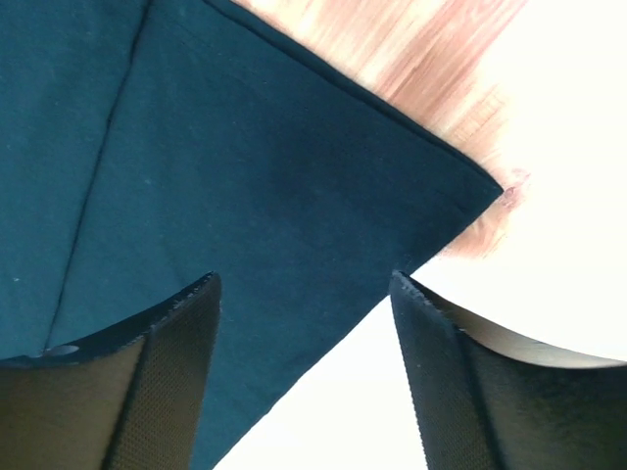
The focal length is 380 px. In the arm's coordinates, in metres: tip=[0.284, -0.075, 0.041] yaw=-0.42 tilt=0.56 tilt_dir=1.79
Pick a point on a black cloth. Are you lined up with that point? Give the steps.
Black cloth: at (179, 144)
Spot straight below the gripper: (326, 256)
Offset right in the image: about -0.070 m
Offset up in the image: about 0.046 m
Image right, in the arm's axes = (cos(yaw), sin(yaw)) = (cos(-0.42), sin(-0.42)) = (0.913, -0.408)
Image up, in the arm's axes = (-sin(yaw), cos(yaw)) = (0.408, 0.913)
Move = offset right * image right + offset up * image up = -0.070 * (0.913, -0.408) + 0.046 * (0.408, 0.913) = (-0.045, 0.071) m
Goal = tip + move = (0.284, -0.075) + (-0.045, 0.071) = (0.239, -0.004) m
Length of the move = sqrt((-0.045)^2 + 0.071^2) = 0.084 m
Lined up (within 0.02 m)? 0.084 >= 0.02, so no
